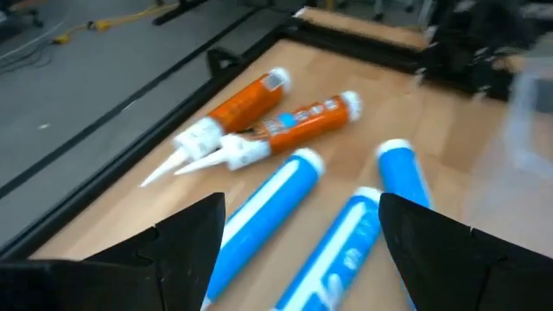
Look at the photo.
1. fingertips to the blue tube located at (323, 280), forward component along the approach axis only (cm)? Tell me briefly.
10.7 centimetres.
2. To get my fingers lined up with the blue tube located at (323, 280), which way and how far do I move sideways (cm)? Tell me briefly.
It's 3.1 centimetres right.
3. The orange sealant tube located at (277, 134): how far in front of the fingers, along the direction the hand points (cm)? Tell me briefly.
Roughly 27.5 centimetres ahead of the tips.
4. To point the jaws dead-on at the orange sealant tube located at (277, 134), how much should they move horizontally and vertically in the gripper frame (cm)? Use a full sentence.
It's 1.3 centimetres left and 4.5 centimetres down in the gripper's frame.
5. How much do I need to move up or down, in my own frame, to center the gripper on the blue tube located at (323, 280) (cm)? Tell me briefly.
Estimate: 13.9 centimetres down.
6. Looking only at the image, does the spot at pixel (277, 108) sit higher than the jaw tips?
Yes.
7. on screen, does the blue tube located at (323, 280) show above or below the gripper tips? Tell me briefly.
The blue tube located at (323, 280) appears below the gripper tips in the camera image.
